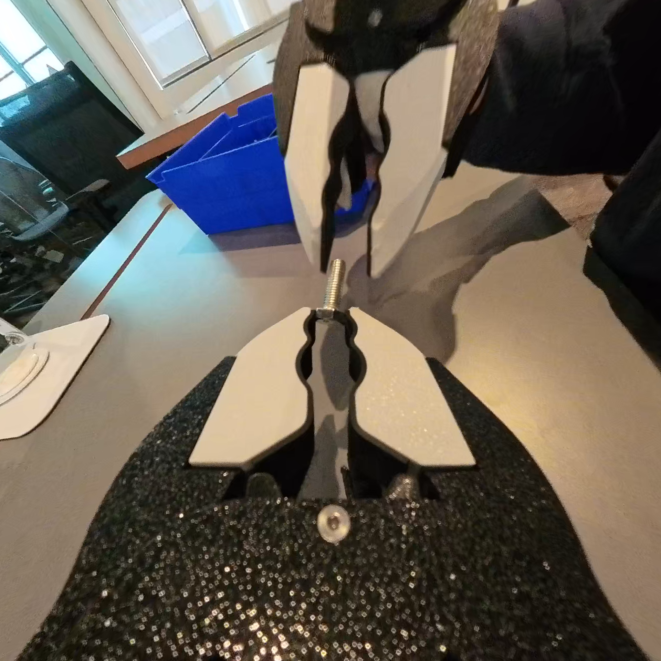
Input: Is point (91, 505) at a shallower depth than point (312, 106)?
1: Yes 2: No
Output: 2: No
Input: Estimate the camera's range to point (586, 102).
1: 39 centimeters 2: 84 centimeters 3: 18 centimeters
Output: 3: 18 centimeters
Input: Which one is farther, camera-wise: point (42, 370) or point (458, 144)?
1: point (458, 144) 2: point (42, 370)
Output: 2: point (42, 370)
